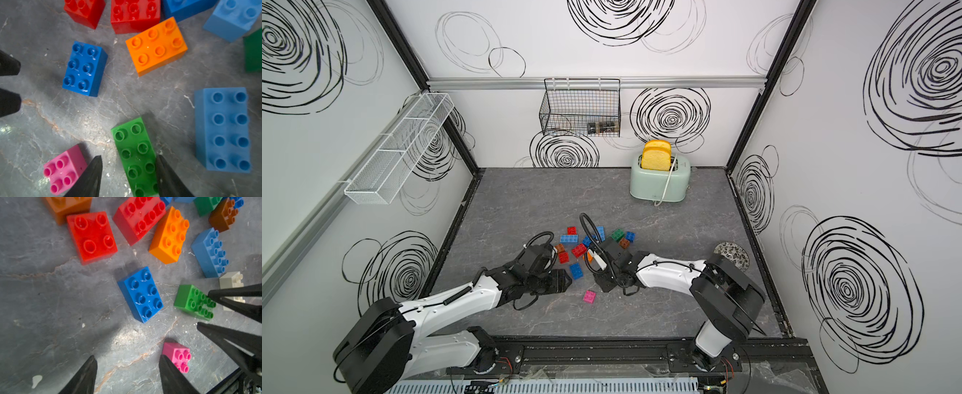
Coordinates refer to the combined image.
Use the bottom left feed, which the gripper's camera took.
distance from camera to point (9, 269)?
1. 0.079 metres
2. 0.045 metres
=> 1
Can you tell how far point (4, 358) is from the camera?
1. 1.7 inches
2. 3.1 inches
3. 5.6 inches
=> 2
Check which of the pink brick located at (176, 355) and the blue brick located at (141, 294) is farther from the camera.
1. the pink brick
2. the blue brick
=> 1
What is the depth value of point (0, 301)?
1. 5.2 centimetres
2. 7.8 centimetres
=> 2
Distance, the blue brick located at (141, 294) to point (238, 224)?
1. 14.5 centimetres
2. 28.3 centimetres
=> 2
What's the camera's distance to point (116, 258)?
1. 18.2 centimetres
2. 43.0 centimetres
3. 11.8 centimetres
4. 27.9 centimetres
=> 3
